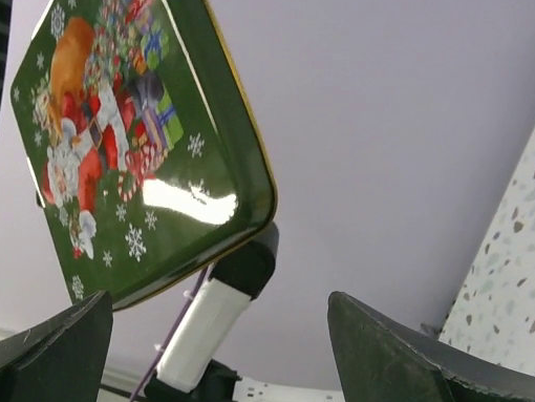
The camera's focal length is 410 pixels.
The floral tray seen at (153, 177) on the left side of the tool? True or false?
True.

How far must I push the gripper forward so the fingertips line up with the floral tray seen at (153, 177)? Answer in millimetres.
61 millimetres.

